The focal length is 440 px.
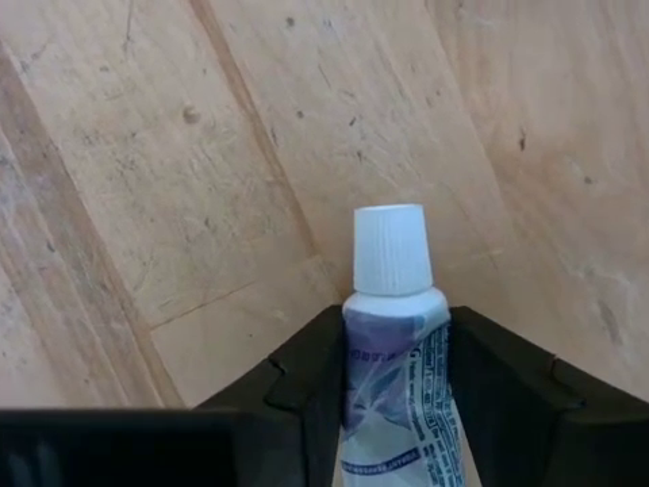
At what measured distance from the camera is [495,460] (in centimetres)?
7.5

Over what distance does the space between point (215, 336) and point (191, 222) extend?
26 mm

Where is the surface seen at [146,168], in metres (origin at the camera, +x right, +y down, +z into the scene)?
(-0.039, -0.016, 0.099)

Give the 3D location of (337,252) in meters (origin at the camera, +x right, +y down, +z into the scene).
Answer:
(0.003, 0.002, 0.100)

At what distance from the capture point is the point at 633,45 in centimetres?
9.6

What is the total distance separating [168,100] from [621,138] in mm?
103

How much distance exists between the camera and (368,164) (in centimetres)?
9.8

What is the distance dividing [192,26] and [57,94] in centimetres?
3.3

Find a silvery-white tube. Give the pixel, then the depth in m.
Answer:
(392,379), 0.088 m

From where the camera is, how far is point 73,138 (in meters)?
0.098

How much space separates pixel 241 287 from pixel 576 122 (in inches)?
3.37

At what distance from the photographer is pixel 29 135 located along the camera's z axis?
99 mm

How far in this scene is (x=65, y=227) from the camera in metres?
0.100

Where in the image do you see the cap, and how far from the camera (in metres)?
[391, 252], 0.088 metres

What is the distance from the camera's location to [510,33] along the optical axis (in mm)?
96

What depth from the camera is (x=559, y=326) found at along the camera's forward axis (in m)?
0.101
